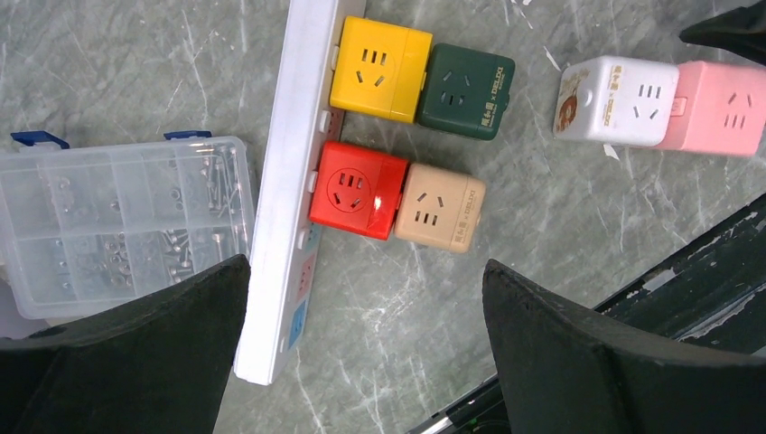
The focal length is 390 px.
[request] If one sentence says the white plug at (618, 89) is not left of centre and another says the white plug is not right of centre, which sentence is correct, the second or the first?
[reply] the first
[request] If the wrist camera were rolled a full turn about its viewing axis before the shot, which side of the white plug would the dark green cube at (469, 74) appear on, left or right?
[reply] left
